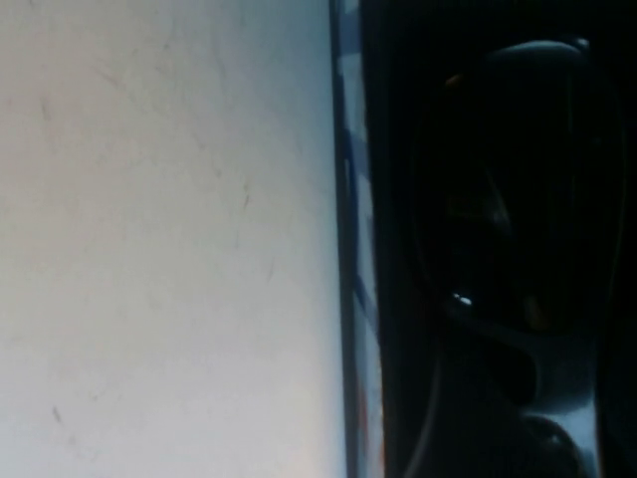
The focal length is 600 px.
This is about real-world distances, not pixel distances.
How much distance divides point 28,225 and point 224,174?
1.86 inches

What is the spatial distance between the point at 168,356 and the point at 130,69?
6.9cm

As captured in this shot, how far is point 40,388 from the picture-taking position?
152 mm

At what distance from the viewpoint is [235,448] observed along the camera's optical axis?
0.159 meters

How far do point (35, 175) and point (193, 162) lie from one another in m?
0.036

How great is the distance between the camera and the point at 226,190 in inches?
5.65

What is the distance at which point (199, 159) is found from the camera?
0.465 ft

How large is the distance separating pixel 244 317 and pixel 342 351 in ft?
0.088

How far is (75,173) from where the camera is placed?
0.141 meters

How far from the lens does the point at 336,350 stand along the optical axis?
0.155 m

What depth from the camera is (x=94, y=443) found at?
6.15 inches

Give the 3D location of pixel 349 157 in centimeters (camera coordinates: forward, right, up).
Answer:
(14.0, 0.8, 2.2)

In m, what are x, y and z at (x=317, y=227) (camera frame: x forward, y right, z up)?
(0.147, 0.000, 0.006)

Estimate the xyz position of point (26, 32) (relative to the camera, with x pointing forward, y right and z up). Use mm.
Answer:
(133, -64, 48)

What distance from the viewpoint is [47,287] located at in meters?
0.146

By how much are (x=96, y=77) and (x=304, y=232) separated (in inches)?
2.31

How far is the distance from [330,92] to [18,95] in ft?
0.229

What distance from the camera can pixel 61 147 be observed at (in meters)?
0.139
